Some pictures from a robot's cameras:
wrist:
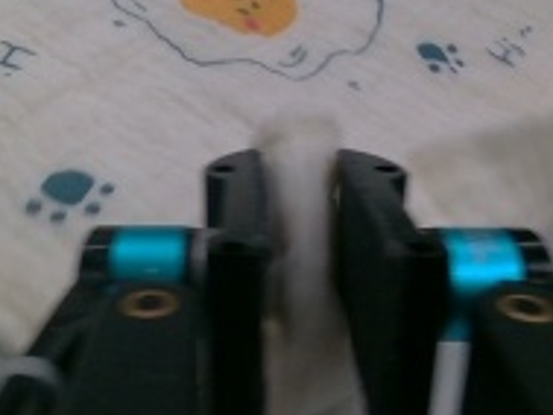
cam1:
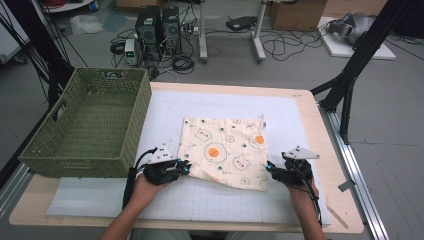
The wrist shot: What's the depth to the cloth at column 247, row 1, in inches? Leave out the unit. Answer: 7.9
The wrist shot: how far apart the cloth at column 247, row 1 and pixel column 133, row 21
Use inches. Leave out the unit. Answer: 1.5
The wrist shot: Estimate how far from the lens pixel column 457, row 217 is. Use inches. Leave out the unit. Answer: 6.0
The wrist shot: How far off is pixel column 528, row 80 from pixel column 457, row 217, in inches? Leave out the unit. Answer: 2.7
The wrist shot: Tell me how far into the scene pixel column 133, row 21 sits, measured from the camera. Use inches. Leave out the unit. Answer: 7.3
